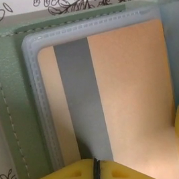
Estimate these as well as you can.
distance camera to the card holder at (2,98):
87 millimeters
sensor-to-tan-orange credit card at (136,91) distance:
105 millimeters
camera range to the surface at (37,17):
92 millimeters
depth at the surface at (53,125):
92 millimeters
